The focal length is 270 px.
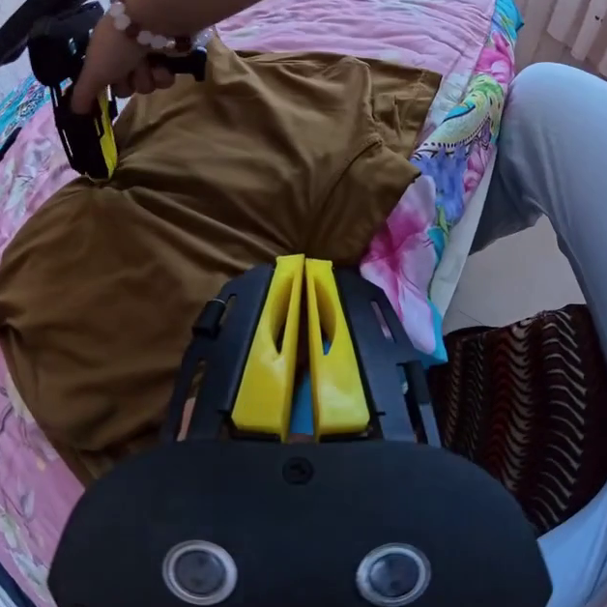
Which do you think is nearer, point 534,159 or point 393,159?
point 393,159

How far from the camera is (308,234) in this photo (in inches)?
6.96

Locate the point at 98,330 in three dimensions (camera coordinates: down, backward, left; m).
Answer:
(0.025, -0.166, 0.148)

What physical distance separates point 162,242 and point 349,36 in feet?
1.111

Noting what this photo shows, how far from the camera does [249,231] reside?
0.179m

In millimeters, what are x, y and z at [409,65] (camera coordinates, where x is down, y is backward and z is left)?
(-252, -206, -117)

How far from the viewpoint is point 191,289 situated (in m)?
0.166

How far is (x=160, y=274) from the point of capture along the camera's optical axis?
0.168 meters

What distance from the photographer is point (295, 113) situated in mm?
198

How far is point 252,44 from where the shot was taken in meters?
0.246

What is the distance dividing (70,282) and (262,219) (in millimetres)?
167

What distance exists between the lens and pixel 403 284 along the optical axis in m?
0.171

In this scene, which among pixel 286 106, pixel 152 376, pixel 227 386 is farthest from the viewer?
pixel 286 106

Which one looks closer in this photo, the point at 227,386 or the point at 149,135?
the point at 227,386

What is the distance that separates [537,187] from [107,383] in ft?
1.459

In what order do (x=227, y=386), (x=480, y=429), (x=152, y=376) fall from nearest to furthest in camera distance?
(x=227, y=386) → (x=152, y=376) → (x=480, y=429)

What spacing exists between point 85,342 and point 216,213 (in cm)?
14.0

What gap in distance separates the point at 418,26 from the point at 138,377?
1.684 feet

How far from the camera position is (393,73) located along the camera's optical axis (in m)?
0.200

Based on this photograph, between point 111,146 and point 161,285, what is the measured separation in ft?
0.452

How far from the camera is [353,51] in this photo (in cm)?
21.9

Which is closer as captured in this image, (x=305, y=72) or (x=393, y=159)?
(x=393, y=159)

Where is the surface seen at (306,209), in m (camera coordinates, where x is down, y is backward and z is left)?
(-0.063, -0.176, -0.002)
